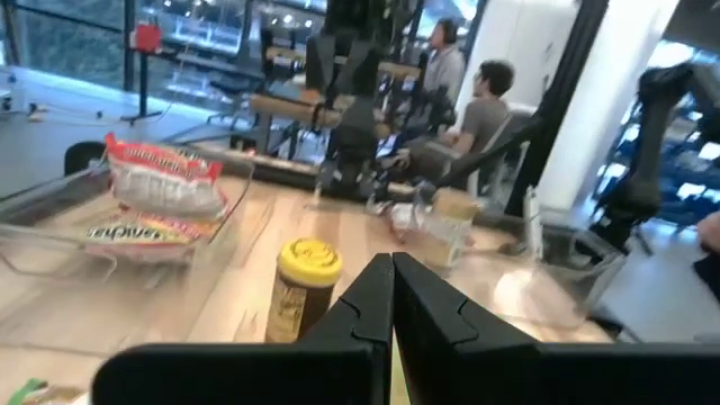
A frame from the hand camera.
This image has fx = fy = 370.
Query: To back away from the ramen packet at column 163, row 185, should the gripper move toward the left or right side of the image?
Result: Right
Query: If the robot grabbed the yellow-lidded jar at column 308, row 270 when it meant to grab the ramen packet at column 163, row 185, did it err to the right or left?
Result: Right
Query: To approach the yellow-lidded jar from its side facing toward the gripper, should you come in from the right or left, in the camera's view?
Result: Right
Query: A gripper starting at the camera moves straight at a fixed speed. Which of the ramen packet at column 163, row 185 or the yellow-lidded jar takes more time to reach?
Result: The ramen packet
